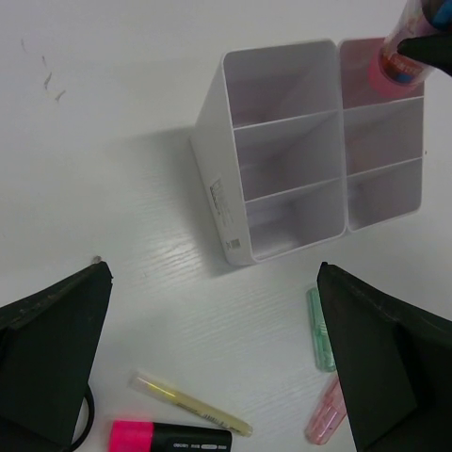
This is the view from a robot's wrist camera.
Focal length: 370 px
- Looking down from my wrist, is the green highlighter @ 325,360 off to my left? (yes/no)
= no
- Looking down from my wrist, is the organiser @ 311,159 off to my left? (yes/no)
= no
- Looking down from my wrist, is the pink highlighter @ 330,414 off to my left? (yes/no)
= no
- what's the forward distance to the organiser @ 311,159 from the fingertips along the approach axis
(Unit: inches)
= 7.3
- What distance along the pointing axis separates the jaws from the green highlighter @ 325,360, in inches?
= 2.1
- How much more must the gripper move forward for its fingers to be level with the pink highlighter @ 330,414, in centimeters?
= 0.8
